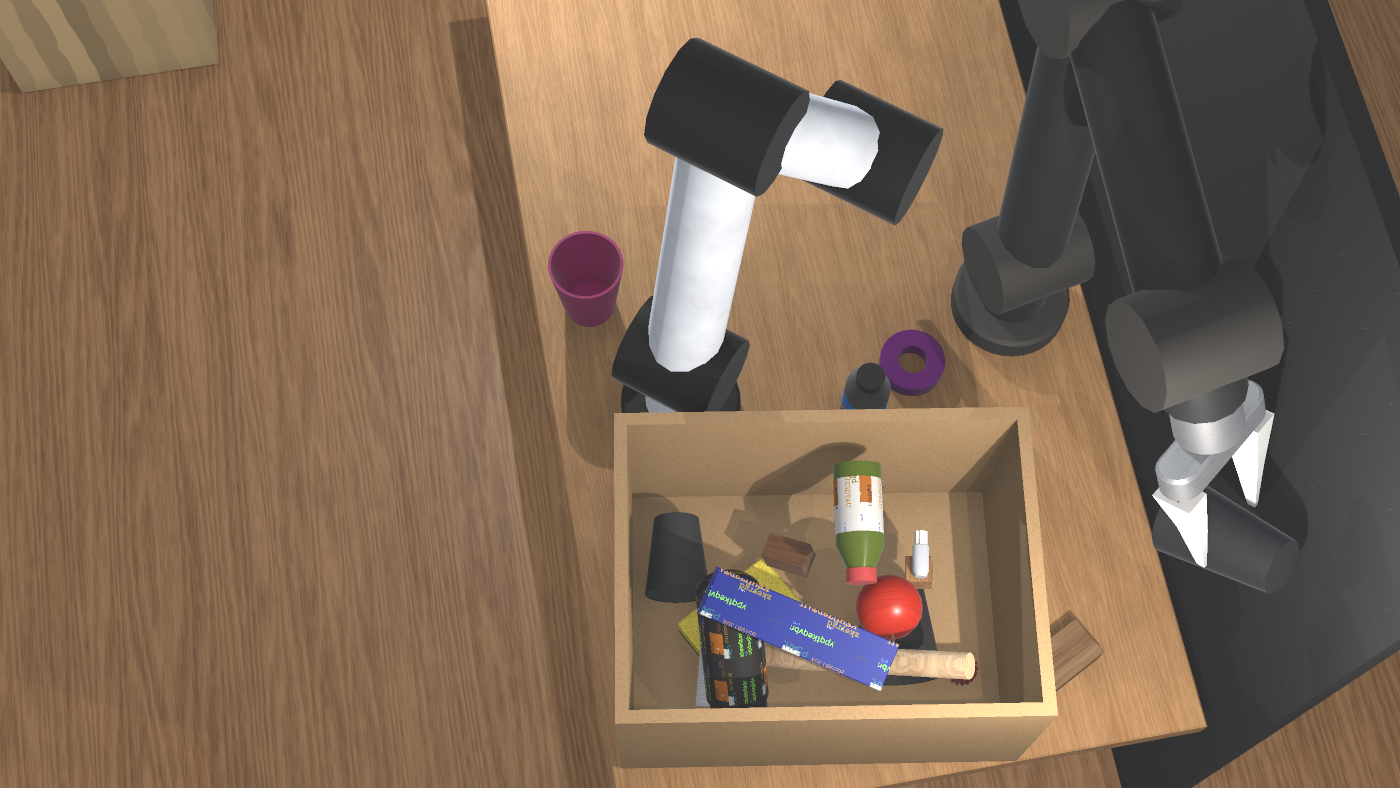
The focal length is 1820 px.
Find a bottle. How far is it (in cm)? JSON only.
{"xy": [858, 518], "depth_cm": 176.1}
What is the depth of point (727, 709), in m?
1.647
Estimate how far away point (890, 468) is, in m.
1.881
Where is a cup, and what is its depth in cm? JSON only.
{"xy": [586, 275], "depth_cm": 203.2}
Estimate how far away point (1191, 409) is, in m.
1.503
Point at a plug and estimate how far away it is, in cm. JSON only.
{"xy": [920, 554], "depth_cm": 180.8}
